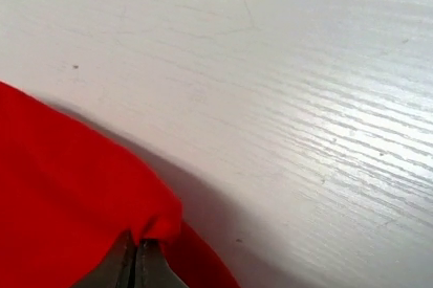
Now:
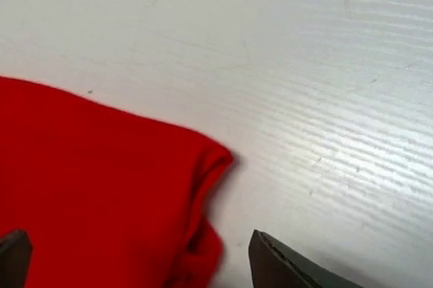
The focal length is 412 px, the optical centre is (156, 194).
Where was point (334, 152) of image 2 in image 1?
[353, 131]
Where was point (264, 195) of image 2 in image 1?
[268, 183]
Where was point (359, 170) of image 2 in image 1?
[383, 153]
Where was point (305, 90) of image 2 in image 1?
[318, 56]
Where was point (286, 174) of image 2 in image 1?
[294, 158]
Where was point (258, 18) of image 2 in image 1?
out of view
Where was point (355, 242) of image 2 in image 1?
[377, 241]
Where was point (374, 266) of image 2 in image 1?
[400, 271]
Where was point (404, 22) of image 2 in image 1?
out of view
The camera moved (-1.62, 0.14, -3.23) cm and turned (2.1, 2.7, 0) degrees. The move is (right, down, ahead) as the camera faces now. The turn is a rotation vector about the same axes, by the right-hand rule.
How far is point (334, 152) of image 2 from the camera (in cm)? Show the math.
Match in image 1: (353, 131)
Lens distortion: small
Without the rotation = (353, 131) rotated by (-2.1, -2.7, 0) degrees = (329, 148)
Parallax in x = 329 - 334 = -5 px, too small to triangulate
Depth ≈ 20.2 cm
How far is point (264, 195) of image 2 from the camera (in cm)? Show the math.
Match in image 1: (268, 183)
Lens distortion: small
Without the rotation = (268, 183) rotated by (-2.1, -2.7, 0) degrees = (247, 198)
Parallax in x = 247 - 264 = -17 px
Pixels from centre = 247 - 156 = 91 px
Depth = (focal length * move right - pixels from centre * move ahead) / parallax = (412 * (-1.62) - 91 * (-3.23)) / (-17) = (-667.44 - (-293.93)) / (-17) = -373.51 / (-17) = 22.0 cm
